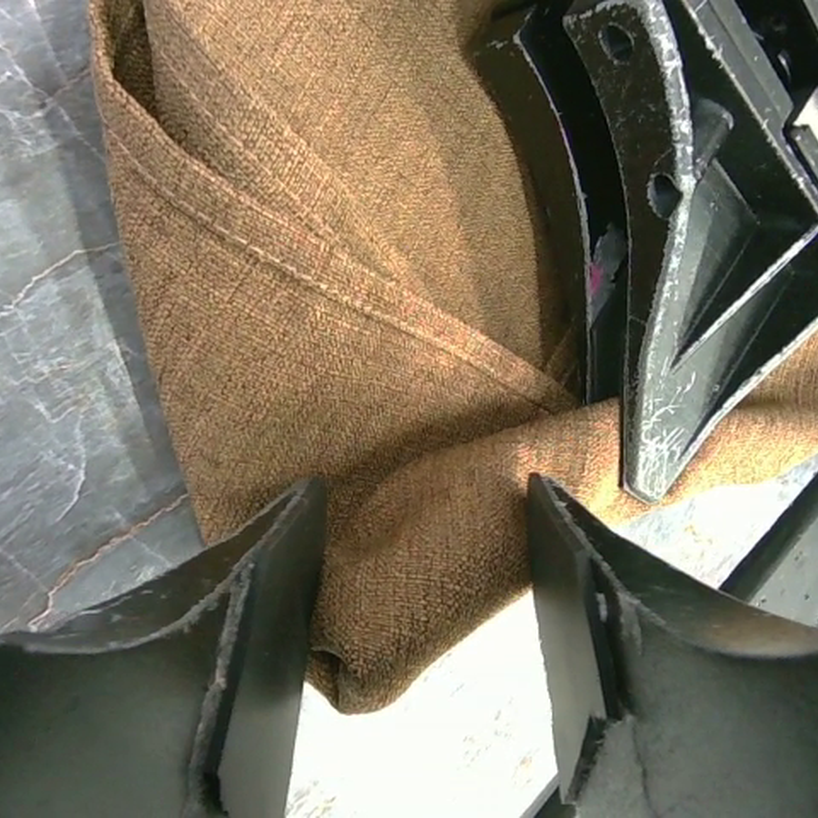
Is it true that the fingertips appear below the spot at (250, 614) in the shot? no
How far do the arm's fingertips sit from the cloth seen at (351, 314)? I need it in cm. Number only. 4
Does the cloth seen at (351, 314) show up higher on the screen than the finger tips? yes
